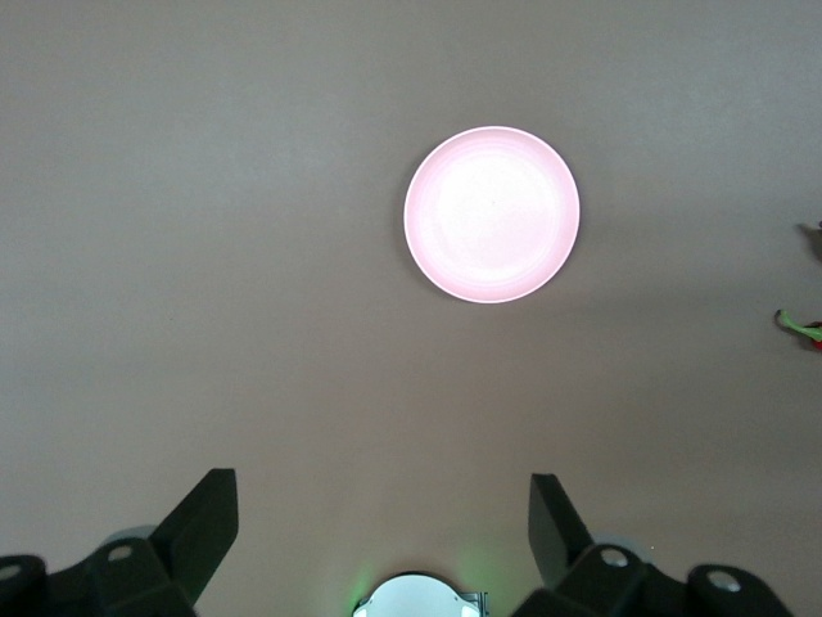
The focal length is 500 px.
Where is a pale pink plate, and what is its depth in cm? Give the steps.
Position in the image: (492, 199)
Opposite edges: (491, 126), (491, 302)
Apparent size = 302 - 126 = 176 px
Physical size ~ 19.8 cm
Depth = focal length * physical size / apparent size = 500 * 19.8 / 176 = 56.2 cm
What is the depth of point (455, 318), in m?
0.624
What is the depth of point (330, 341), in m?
0.640
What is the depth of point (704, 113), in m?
0.548
